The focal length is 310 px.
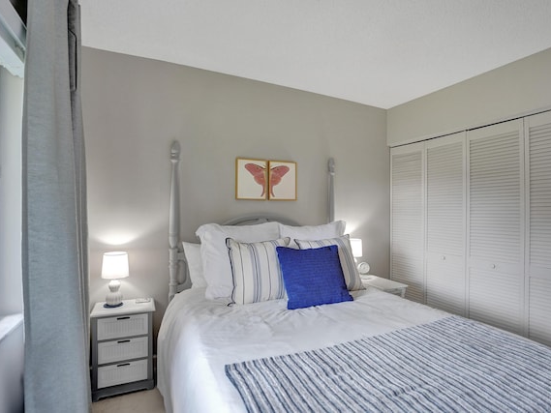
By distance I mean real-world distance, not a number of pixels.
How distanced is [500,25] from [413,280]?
243 cm

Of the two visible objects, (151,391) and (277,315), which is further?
(151,391)

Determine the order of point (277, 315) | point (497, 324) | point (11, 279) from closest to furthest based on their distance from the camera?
point (11, 279), point (277, 315), point (497, 324)

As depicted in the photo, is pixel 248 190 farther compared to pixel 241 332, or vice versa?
pixel 248 190

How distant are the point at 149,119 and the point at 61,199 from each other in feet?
5.35

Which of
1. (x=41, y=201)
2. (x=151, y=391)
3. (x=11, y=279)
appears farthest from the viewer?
(x=151, y=391)

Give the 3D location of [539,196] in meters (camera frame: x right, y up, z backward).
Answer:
(2.07, 0.08, -2.40)

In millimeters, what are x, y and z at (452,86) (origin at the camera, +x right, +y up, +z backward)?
(1717, 1162, -2984)

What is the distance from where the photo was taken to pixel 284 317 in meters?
1.82

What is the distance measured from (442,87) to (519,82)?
2.20 ft

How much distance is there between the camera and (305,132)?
3.19m

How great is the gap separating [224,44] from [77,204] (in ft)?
5.14

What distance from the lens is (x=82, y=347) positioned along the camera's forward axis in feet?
3.77

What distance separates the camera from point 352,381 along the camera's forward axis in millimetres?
1133

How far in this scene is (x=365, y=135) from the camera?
3549 millimetres

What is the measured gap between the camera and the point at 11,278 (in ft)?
4.53

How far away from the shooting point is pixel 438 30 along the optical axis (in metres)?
2.08

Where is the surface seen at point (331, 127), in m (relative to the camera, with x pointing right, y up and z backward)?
(0.60, 0.85, -3.33)

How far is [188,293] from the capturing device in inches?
89.4

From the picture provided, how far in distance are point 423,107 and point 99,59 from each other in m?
3.04

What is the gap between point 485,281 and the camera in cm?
275

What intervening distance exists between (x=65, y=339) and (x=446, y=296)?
3155 millimetres

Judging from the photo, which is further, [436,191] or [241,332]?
[436,191]
